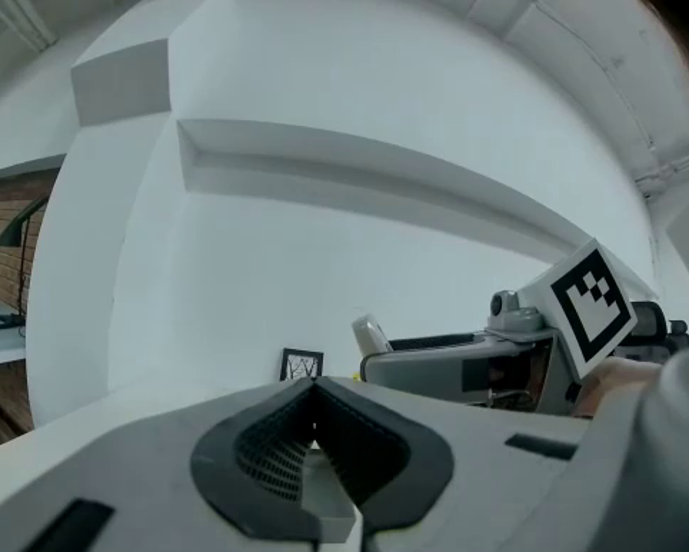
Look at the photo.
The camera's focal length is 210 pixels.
What distance is the remote control seen at x=369, y=333 from the camera at, in millimeters? Return JSON.
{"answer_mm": 149}

The spot at pixel x=466, y=199 and the spot at pixel x=303, y=145: which one is nearer to the camera? Return JSON.
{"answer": "spot at pixel x=303, y=145"}

Depth-wise, the white wall seen at x=320, y=252 or the spot at pixel x=366, y=328: which comes first? Return JSON.
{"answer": "spot at pixel x=366, y=328"}

Tell me how far into the scene the spot at pixel x=258, y=268 sits, measured from the camera. I need it in millimeters. Return JSON.
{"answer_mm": 574}

does the camera sit more than 400mm from the spot at pixel x=429, y=185
Return JSON.
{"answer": true}

